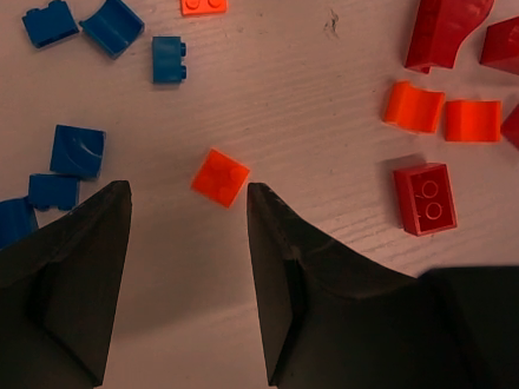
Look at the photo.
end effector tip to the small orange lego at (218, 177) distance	2 cm
